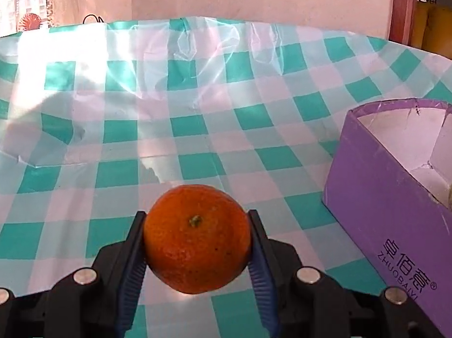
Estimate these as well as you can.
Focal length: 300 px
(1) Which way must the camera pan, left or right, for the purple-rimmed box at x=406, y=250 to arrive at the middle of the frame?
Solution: right
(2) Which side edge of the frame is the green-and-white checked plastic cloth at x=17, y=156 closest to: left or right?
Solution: left
